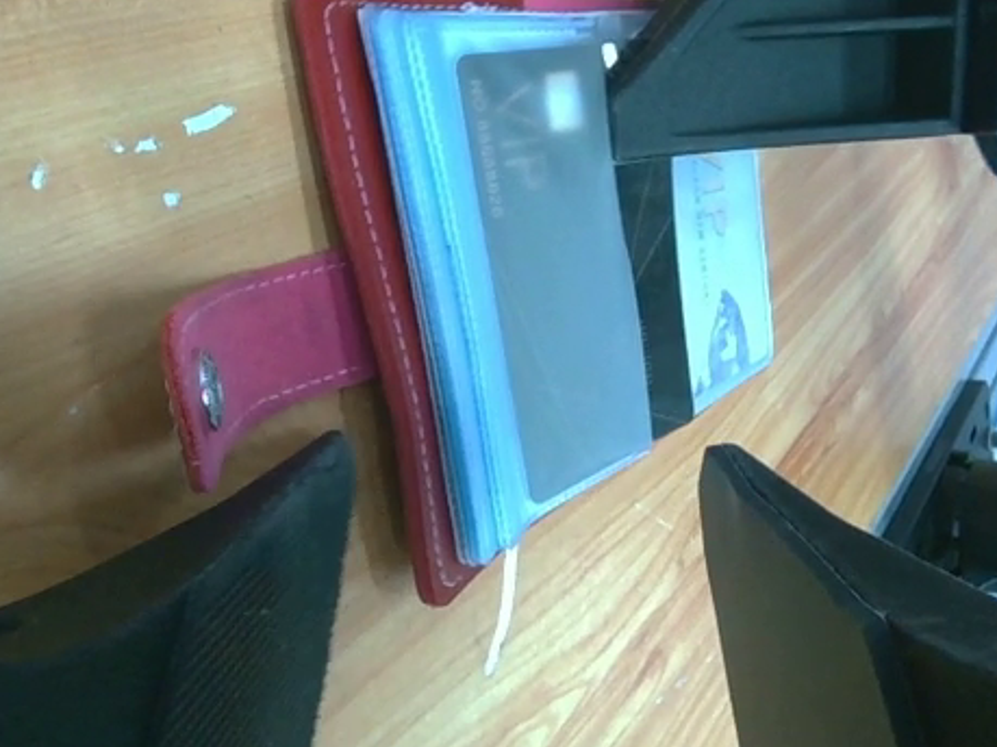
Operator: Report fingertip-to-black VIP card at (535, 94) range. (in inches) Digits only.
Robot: 2.7
